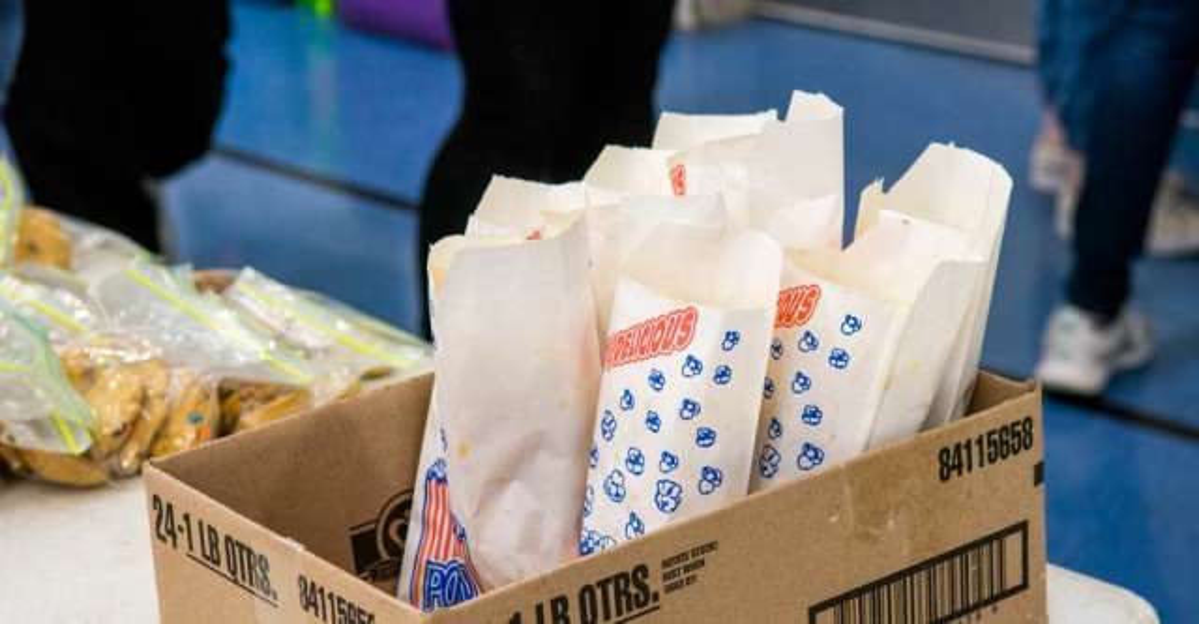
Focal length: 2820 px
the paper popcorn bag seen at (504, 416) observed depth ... 5 feet.
